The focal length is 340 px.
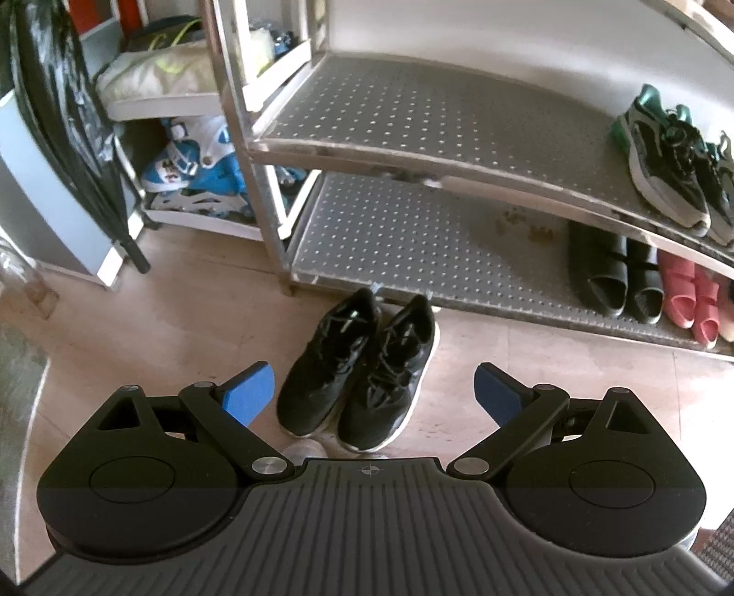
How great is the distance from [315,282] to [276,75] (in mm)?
339

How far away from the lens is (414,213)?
0.645 metres

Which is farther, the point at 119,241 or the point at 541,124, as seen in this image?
the point at 119,241

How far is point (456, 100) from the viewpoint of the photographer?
40.9 cm

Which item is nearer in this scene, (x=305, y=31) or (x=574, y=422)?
(x=574, y=422)

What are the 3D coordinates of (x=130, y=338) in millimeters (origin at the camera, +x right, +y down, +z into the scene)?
(-487, 90, 549)

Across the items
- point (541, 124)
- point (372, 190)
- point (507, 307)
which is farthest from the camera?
point (372, 190)

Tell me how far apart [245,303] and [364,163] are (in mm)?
383

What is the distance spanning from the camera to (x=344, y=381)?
47.2 centimetres

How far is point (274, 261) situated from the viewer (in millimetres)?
522

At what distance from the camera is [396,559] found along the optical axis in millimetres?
39

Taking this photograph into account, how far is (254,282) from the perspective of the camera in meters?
0.623

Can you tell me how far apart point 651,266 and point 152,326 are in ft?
3.314

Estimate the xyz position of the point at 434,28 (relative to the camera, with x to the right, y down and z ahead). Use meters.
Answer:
(0.095, -0.428, 0.425)

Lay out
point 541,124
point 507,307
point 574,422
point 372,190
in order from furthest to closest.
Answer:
point 372,190 → point 507,307 → point 541,124 → point 574,422

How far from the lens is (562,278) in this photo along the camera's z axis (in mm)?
588

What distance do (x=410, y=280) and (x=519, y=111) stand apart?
325mm

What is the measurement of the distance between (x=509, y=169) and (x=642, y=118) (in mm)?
274

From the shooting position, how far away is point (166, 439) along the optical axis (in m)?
0.063

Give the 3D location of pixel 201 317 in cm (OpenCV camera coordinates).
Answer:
(-32.8, 4.5, 58.1)

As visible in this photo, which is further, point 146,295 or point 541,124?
point 146,295

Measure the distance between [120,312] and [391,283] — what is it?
1.862ft

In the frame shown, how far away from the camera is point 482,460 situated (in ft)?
0.210
